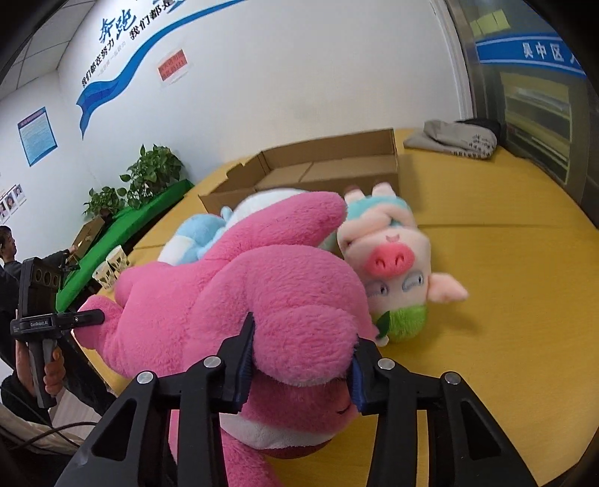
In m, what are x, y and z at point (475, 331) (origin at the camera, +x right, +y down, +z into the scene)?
(0.204, 0.084, 0.194)

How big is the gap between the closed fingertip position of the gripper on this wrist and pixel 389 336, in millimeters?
138

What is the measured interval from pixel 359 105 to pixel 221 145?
2.613 feet

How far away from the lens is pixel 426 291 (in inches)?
8.00

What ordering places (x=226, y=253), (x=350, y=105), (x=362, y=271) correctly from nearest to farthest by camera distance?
(x=226, y=253)
(x=362, y=271)
(x=350, y=105)

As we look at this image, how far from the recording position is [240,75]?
87.6cm

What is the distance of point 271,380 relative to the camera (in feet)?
0.284

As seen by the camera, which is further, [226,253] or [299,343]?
[226,253]

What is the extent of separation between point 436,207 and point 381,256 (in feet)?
0.898

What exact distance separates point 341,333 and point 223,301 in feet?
0.192

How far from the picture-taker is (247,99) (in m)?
0.968

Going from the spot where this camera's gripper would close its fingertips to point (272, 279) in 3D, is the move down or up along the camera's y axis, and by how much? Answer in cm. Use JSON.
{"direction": "up", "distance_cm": 2.6}

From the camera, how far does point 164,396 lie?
6.0cm

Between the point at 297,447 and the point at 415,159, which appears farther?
the point at 415,159

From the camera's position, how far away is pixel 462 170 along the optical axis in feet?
1.502

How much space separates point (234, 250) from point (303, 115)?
1081 mm

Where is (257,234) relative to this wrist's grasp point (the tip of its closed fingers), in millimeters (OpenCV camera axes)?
(-25, -51, 15)

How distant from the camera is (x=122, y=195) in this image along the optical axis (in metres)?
1.173

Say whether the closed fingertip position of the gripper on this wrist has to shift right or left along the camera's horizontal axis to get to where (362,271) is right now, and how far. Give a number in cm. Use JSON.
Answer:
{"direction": "right", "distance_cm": 6.3}

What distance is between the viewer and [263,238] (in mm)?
142

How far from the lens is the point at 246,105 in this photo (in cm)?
98.9

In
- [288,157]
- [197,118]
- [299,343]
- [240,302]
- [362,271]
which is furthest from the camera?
[197,118]

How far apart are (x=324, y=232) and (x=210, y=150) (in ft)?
4.430

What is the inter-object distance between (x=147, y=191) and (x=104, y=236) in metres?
0.459

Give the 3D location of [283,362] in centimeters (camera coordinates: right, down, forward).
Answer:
(-0.5, 3.9, 7.9)

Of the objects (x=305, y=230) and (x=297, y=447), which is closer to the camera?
(x=297, y=447)

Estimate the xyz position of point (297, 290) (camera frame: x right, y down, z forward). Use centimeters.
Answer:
(0.0, 1.4, 10.0)
